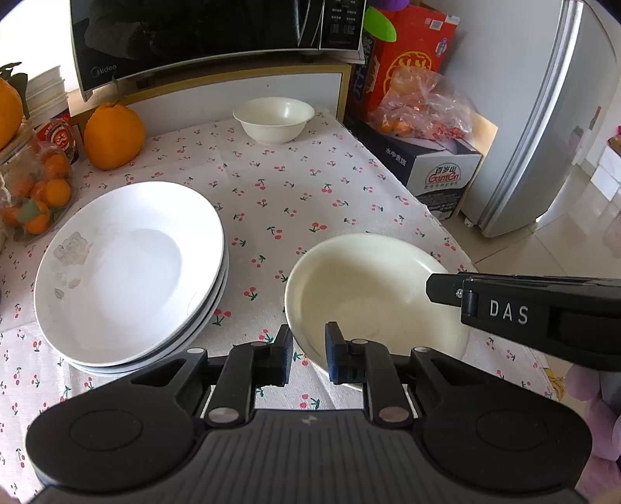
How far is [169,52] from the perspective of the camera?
28.3 centimetres

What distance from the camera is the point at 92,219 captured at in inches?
8.41

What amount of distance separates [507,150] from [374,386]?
0.75m

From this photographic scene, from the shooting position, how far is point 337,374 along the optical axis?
104mm

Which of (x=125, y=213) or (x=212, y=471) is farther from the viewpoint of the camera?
(x=125, y=213)

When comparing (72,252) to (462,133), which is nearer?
(72,252)

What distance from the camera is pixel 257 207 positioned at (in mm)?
292

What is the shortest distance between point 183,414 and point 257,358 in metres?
0.04

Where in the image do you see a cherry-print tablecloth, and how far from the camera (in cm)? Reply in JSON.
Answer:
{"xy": [294, 194], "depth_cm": 30.9}

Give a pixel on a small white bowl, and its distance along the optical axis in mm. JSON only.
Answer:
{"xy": [273, 118], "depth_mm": 398}

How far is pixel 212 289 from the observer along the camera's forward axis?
0.596ft

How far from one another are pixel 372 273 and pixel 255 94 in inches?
15.72

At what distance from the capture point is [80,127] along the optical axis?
0.32 meters

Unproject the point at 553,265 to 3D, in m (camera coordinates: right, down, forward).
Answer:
(0.854, 0.009, 0.735)

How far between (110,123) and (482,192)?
838mm

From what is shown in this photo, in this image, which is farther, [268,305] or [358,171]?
[358,171]

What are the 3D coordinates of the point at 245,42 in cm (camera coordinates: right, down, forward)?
(-9.0, -31.7, 31.9)

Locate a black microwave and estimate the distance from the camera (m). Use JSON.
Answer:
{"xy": [209, 35], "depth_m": 0.291}

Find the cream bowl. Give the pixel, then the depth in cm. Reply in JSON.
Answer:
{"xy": [368, 294], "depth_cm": 19.5}

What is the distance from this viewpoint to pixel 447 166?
0.60 metres

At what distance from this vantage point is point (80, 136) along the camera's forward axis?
33.1cm
